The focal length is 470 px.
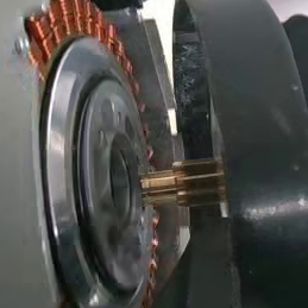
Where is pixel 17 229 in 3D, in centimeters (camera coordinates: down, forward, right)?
(1.0, 6.4, -1.8)

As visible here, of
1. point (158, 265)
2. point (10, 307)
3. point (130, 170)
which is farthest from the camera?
point (158, 265)

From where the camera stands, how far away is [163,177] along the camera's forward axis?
0.11m

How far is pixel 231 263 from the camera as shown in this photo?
0.07 m

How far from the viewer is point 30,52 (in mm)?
68

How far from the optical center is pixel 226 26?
82mm

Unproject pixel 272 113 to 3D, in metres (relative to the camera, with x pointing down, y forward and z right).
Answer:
(-0.006, 0.071, 0.018)

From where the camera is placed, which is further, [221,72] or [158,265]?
[158,265]

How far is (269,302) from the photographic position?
71 mm

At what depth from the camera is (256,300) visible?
71 mm

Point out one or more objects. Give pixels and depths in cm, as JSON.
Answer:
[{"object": "spoked rotor", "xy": [243, 128], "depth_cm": 7.0}]

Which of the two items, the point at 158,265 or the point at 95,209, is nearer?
the point at 95,209

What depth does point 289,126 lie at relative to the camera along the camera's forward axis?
7.0cm

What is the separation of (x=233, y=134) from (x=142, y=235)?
0.04m

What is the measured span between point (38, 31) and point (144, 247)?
49mm

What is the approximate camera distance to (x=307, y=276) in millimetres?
69

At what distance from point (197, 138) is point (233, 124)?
0.239 feet

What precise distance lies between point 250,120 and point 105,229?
1.18 inches
